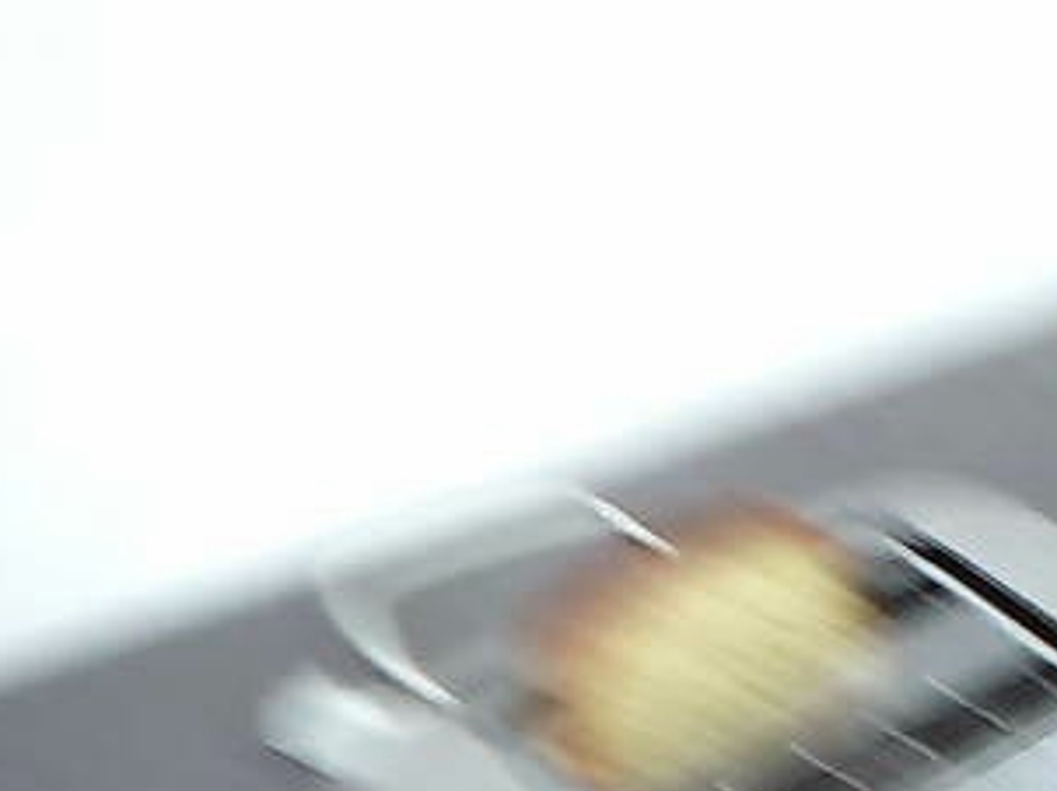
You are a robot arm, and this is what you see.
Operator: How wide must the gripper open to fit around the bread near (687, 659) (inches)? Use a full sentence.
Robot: In reality, the bread near (687, 659) is 2.6 inches wide.
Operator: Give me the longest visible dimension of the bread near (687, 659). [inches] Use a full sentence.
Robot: Judging from the image, the bread near (687, 659) is about 4.1 inches long.
